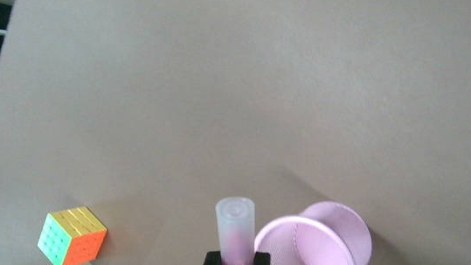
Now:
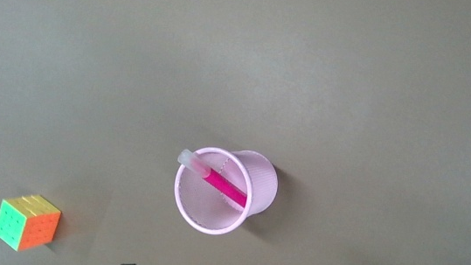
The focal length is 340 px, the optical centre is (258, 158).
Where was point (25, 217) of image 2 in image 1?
[70, 237]
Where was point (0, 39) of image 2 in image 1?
[55, 31]
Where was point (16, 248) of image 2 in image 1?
out of view
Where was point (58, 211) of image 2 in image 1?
[104, 228]
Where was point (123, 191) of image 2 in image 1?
[177, 220]
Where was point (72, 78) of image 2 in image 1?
[129, 83]
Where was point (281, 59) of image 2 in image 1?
[395, 93]
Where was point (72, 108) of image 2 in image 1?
[127, 117]
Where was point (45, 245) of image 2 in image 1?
[89, 262]
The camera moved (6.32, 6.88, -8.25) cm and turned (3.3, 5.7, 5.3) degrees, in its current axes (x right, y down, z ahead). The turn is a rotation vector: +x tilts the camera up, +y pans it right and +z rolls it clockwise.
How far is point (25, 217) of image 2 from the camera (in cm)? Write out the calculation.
In image 1: (70, 237)
Lens distortion: small
Corrected for the turn = (70, 237) rotated by (-3.3, -5.7, -5.3) degrees = (29, 284)
Shift in y = 284 − 217 = 67 px
Pixels from centre = 284 − 158 = 126 px
Depth = (focal length × move down − pixels from centre × move ahead) ÷ shift = (340 × 6.88 − 126 × (-8.25)) ÷ 67 = (2339.2 − (-1039.5)) ÷ 67 = 3378.7 ÷ 67 = 50.4 cm
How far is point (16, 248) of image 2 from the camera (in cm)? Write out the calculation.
In image 1: out of view, so can't triangulate
Estimated depth ≈ 51.2 cm
